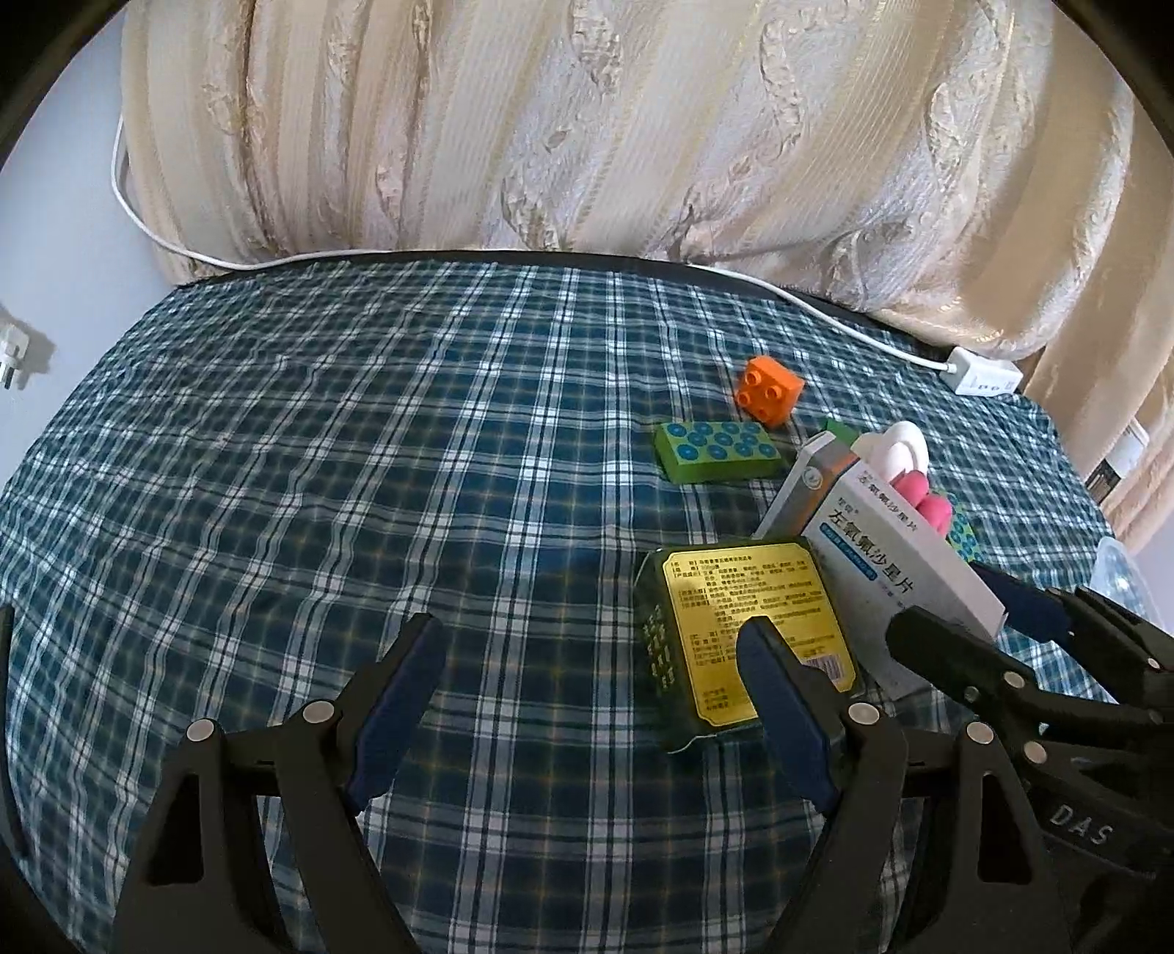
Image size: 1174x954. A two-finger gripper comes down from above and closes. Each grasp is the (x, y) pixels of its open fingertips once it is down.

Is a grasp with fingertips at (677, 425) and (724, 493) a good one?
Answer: Yes

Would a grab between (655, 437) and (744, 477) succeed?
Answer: No

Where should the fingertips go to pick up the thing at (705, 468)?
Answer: [[652, 423], [683, 500]]

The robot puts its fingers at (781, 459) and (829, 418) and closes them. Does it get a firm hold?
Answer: No

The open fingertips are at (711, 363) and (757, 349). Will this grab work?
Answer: No

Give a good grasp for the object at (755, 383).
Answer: [[740, 367], [803, 442]]

